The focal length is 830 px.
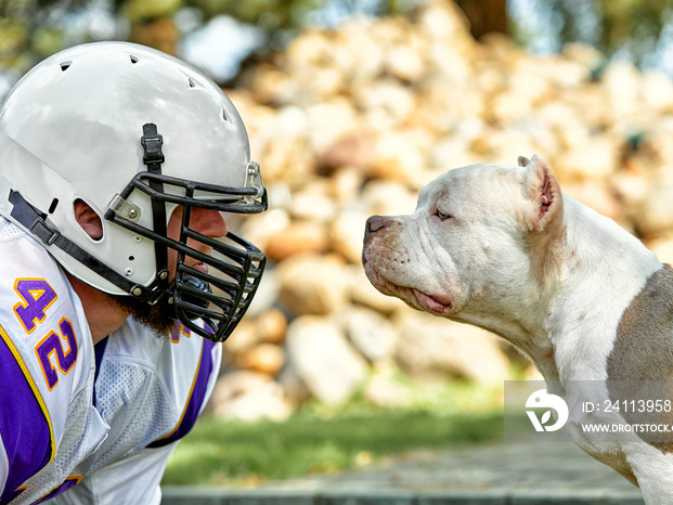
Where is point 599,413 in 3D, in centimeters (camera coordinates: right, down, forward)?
(91, 56, 286)

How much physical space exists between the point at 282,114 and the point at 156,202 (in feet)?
36.3

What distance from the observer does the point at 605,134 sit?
13356mm

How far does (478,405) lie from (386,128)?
5.39 meters

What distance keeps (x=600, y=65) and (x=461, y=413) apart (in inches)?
367

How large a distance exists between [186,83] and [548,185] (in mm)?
1389

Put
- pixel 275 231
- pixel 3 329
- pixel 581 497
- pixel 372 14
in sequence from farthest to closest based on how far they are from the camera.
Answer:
pixel 372 14
pixel 275 231
pixel 581 497
pixel 3 329

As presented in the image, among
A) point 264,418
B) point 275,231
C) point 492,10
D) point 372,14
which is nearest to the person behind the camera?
point 264,418

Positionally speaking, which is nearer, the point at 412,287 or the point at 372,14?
the point at 412,287

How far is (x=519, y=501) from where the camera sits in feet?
16.3

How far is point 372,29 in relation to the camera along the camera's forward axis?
15.6 meters

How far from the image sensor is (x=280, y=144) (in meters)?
12.6

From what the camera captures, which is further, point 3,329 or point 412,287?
point 412,287

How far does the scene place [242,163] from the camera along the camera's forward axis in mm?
2954

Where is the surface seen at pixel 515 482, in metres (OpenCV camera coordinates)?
(1.20, 1.54, 5.53)

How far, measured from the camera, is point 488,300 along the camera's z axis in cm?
326

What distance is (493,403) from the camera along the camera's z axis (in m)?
9.57

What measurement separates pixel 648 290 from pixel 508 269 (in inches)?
20.1

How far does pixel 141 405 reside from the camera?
10.1 feet

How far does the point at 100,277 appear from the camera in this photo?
2.79 meters

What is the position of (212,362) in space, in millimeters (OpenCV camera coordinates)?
(-533, 474, 3558)

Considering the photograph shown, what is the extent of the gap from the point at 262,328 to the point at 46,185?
823 cm

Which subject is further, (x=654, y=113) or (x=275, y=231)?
(x=654, y=113)
